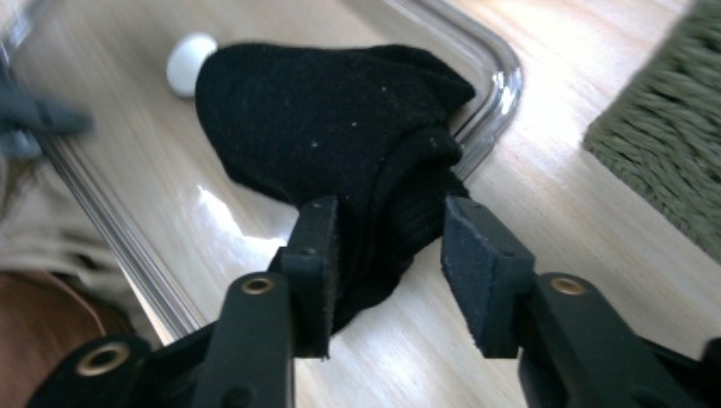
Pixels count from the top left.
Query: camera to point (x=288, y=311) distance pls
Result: 0.063 m.
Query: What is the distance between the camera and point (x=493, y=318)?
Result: 0.076 m.
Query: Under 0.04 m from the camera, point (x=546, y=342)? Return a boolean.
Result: False
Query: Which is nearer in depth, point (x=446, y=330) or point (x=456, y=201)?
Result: Point (x=456, y=201).
